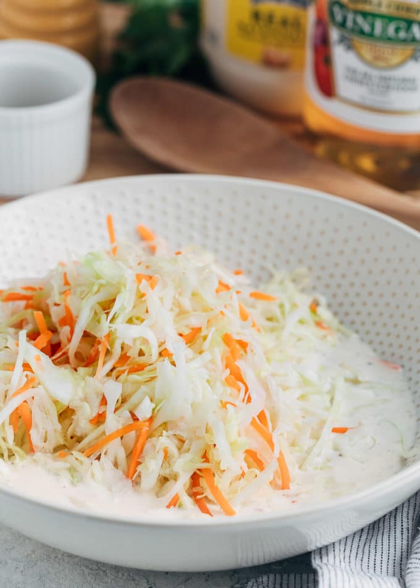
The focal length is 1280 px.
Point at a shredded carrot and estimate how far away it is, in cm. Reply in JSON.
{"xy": [113, 436], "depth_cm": 71.9}
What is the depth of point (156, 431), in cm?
73.0
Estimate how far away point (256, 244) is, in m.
0.939
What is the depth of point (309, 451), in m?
0.751
